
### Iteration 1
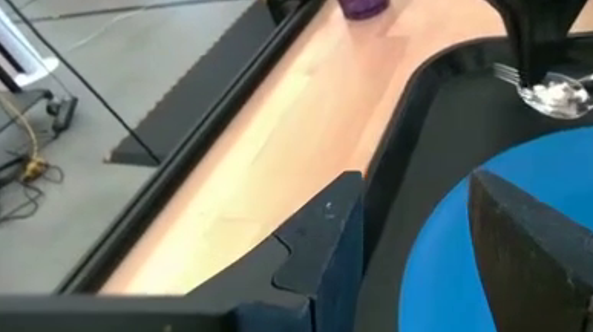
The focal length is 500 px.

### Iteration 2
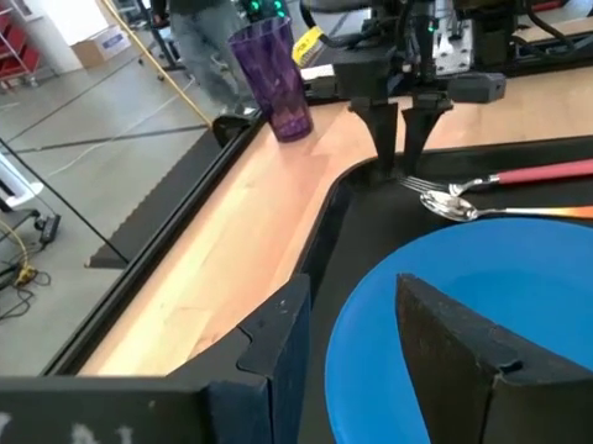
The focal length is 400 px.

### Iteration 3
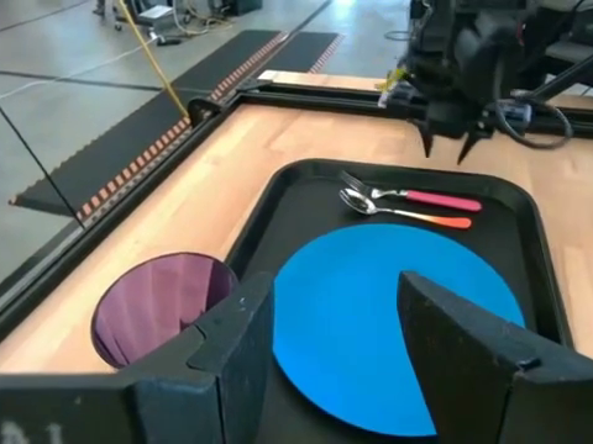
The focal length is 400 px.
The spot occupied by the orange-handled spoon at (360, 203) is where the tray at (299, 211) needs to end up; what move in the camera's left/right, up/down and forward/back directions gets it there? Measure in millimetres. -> 82 millimetres to the right, 11 millimetres up, 10 millimetres back.
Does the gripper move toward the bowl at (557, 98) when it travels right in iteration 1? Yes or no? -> Yes.
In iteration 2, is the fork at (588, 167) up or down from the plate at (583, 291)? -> Up.
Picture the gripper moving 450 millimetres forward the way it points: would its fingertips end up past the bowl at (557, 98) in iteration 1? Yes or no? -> Yes.
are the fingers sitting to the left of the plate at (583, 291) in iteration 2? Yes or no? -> Yes.
